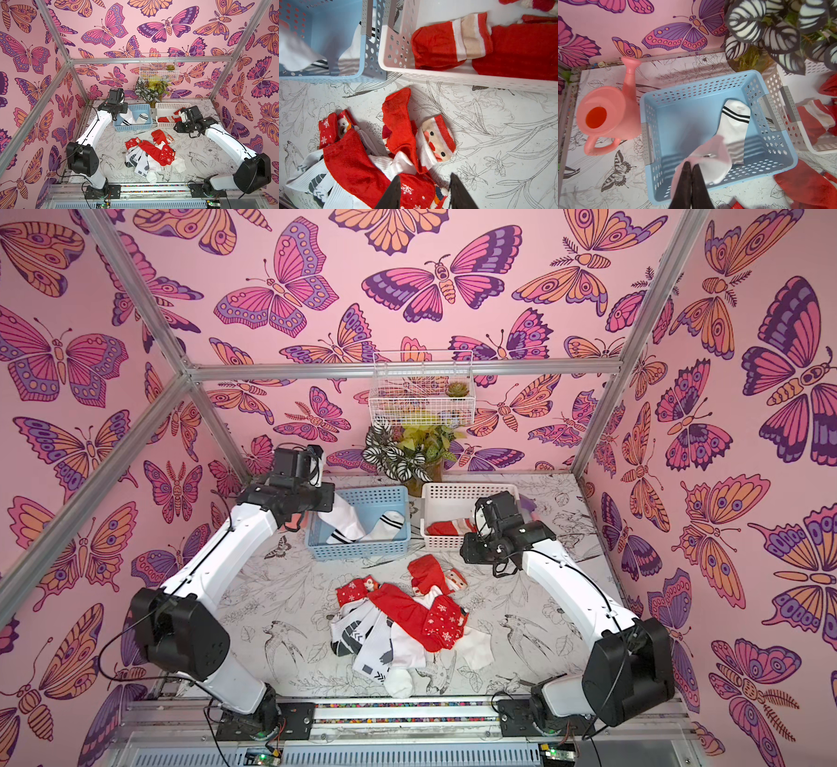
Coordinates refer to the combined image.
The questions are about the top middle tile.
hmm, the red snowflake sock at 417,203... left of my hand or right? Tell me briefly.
Going by the photo, left.

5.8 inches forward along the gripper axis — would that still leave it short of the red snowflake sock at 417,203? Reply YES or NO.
NO

